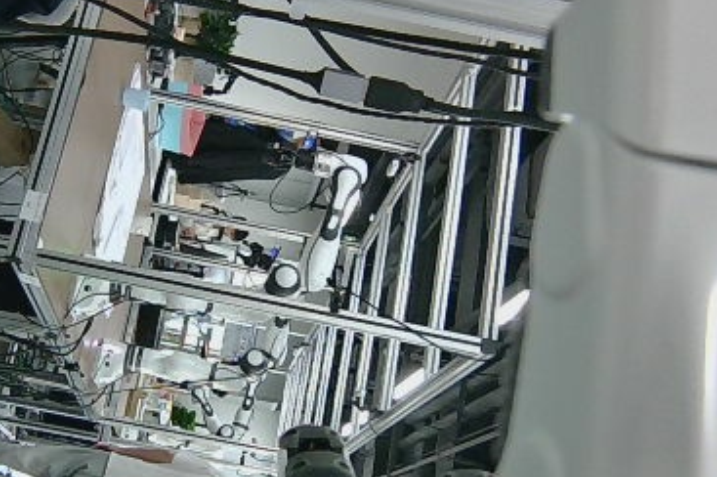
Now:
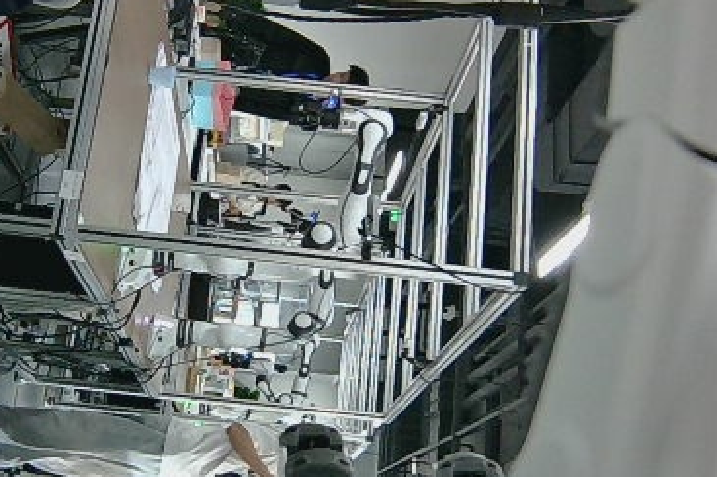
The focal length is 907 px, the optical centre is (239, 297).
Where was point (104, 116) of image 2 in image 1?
[73, 138]
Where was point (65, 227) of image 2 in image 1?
[23, 250]
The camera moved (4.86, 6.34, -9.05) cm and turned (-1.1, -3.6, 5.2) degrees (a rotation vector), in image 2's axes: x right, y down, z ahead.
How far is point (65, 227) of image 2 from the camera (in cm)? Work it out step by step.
Same point in image 1: (23, 250)
Lens distortion: small
With the camera's turn undone = (23, 250) rotated by (1.1, 3.6, -5.2) degrees = (78, 250)
Parallax in y = 250 - 227 = 23 px
Pixels from centre = 250 - 297 = -47 px
Depth = (focal length · move down - pixels from centre · move ahead) / parallax = (907 · 6.34 - (-47) · (-9.05)) / 23 = (5750.38 - 425.35) / 23 = 5325.03 / 23 = 231.5 cm
